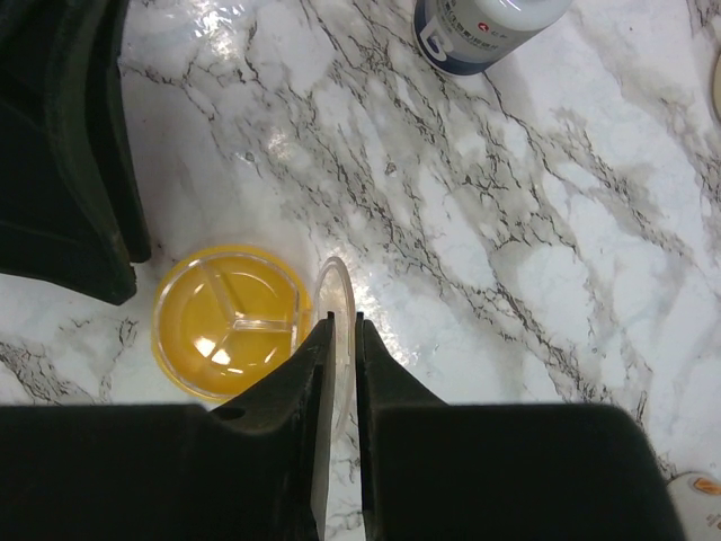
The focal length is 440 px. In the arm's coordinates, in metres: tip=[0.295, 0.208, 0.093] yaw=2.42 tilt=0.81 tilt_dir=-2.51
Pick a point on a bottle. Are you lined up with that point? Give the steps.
Bottle: pixel (464, 36)
Spot straight below the gripper: (317, 299)
Offset right in the image ≈ 0.059 m
Offset up in the image ≈ 0.115 m
Image right, in the arm's axes = (cos(yaw), sin(yaw)) = (cos(2.42), sin(2.42)) = (-0.751, 0.661)
Image up, in the arm's axes = (-sin(yaw), cos(yaw)) = (-0.661, -0.751)
Move = offset right · image right + offset up · image up = 0.059 · (-0.751, 0.661) + 0.115 · (-0.661, -0.751) = (-0.120, -0.047) m
Target = tip + move = (0.295, 0.208) + (-0.120, -0.047) = (0.175, 0.161) m
Distance to move = √((-0.120)² + (-0.047)²) = 0.129 m
Lined up (within 0.02 m)? 0.129 ≥ 0.02, so no
